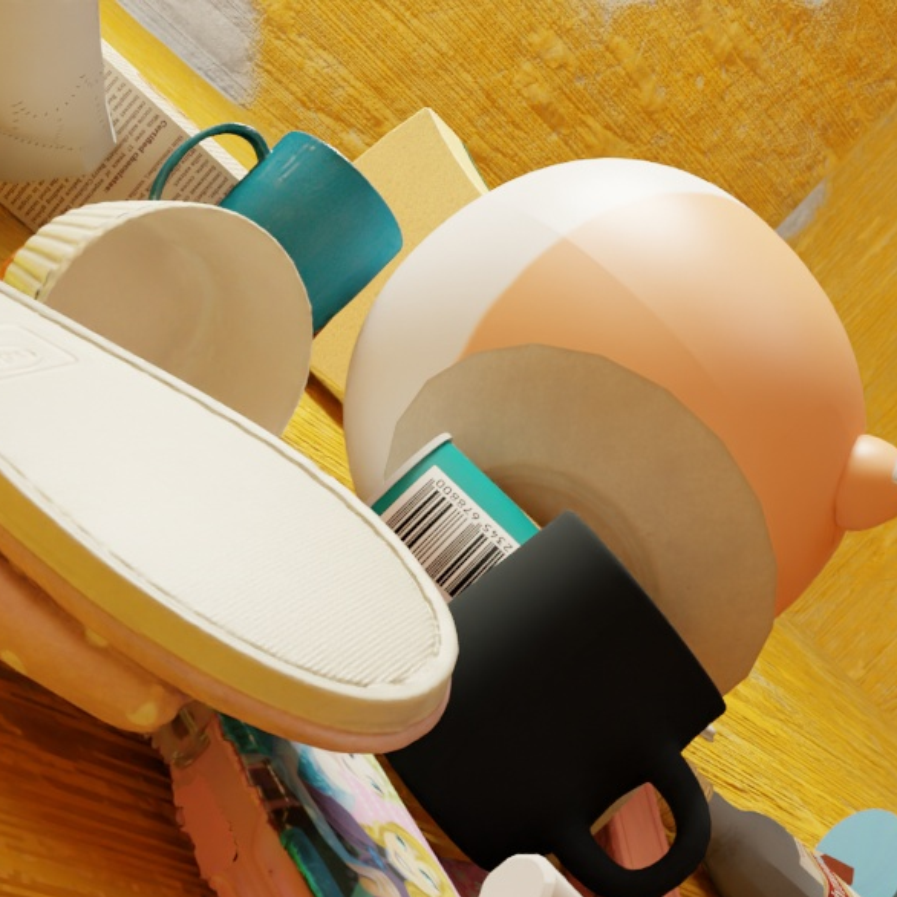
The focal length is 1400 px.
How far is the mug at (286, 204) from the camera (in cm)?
70.7
